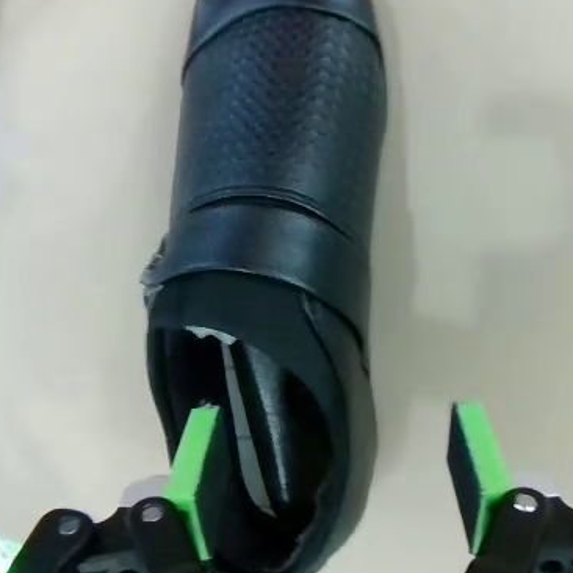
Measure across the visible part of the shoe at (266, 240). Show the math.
Real size ≈ 6.5 cm
Edges: (166, 237), (368, 244)
Size in pixels = √((368 − 166)² + (244 − 237)²) = 202 px
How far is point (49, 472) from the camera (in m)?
0.319
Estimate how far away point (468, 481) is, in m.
0.112
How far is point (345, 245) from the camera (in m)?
0.175
